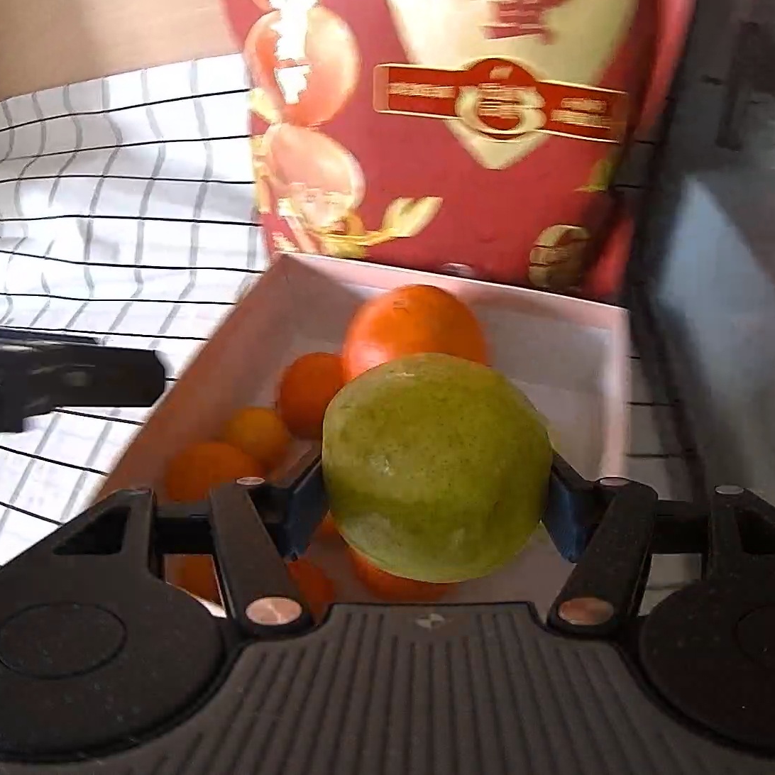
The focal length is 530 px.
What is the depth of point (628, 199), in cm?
25.7
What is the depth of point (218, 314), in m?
0.36
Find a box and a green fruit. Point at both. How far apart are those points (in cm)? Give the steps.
Box: pixel (564, 350), depth ≈ 27.5 cm
Green fruit: pixel (433, 453), depth ≈ 10.5 cm
Difference across the image ≈ 7.2 cm
Depth difference = 27.5 - 10.5 = 17.0 cm
Distance = sqrt(difference across the image^2 + depth difference^2) = sqrt(7.2^2 + 17.0^2) = 18.5 cm
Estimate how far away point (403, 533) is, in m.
0.10
